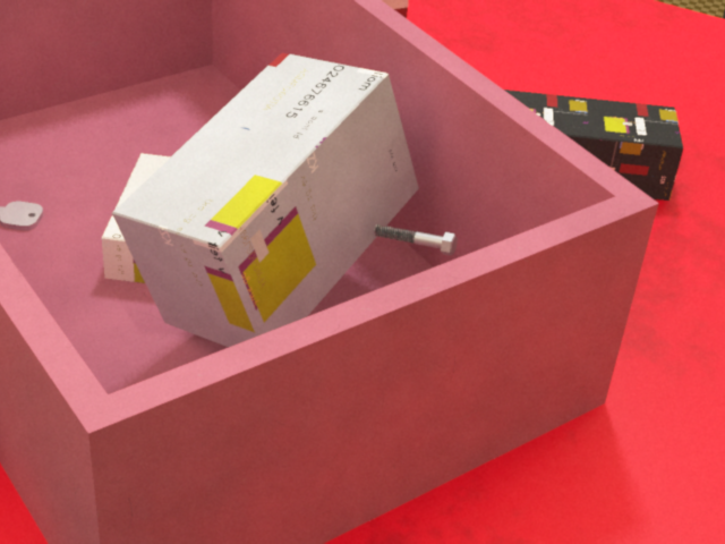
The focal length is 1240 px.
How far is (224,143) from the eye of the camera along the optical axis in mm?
569

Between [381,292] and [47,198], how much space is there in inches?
11.60

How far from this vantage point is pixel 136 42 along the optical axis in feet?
2.546

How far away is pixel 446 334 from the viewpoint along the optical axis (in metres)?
0.490

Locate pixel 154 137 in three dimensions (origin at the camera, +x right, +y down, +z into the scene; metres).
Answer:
(-0.125, -0.081, 0.748)

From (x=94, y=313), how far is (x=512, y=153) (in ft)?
0.729

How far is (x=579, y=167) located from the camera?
0.543 meters

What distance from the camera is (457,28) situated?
88.8cm

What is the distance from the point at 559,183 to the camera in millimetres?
557

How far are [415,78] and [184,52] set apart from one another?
229 mm

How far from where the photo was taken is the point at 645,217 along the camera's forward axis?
20.69 inches

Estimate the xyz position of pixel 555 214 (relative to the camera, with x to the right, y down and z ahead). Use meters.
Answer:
(0.088, -0.026, 0.566)

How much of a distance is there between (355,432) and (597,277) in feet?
0.416

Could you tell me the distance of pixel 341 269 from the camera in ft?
1.935

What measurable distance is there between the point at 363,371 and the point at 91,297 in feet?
0.700

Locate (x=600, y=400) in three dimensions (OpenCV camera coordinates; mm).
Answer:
(115, 62, 597)

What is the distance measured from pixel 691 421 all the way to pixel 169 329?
0.259 metres

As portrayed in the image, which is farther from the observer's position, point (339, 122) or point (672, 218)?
point (672, 218)

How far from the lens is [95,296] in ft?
2.076
